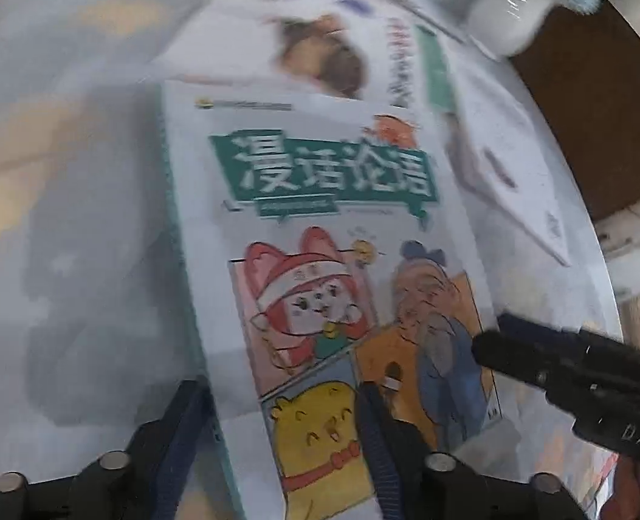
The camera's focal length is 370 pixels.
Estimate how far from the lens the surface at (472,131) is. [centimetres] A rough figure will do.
Estimated at 27 cm.
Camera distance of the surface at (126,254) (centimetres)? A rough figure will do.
I'd estimate 12 cm.
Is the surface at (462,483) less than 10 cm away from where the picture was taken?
yes
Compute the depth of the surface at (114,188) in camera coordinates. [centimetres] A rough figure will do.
Its depth is about 12 cm.
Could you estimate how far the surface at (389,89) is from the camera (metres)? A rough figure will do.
About 0.23 m.
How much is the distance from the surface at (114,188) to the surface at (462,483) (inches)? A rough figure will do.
roughly 6 in
